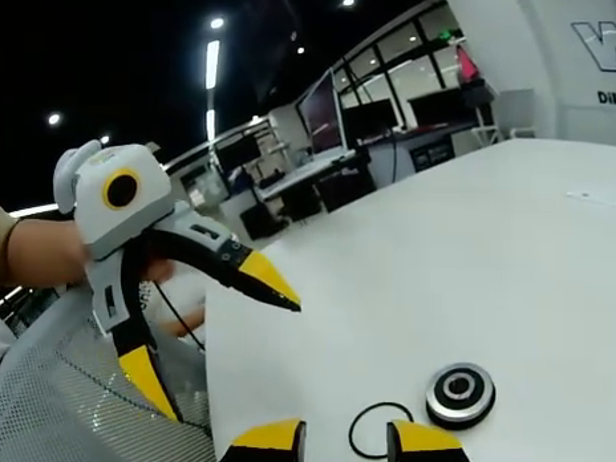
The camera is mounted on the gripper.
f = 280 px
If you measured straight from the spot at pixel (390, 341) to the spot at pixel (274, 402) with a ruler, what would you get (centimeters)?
Approximately 11.2cm

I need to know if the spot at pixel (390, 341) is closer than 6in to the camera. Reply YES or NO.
NO

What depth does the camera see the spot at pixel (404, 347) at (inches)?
Approximately 7.8in

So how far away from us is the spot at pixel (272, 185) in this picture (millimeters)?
Approximately 892mm

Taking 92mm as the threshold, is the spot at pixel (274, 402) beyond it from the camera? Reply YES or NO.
YES

